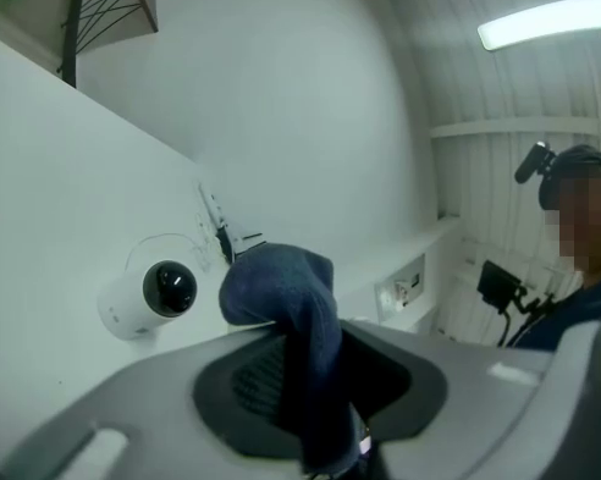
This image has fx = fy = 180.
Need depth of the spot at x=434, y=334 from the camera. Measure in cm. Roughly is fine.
~238 cm
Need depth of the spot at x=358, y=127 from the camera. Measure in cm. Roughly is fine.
~111 cm
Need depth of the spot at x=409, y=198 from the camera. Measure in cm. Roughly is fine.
~140 cm
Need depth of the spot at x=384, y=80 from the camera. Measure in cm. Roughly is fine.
~105 cm
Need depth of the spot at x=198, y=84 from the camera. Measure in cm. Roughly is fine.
~76 cm
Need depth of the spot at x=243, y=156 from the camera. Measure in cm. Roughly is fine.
~97 cm
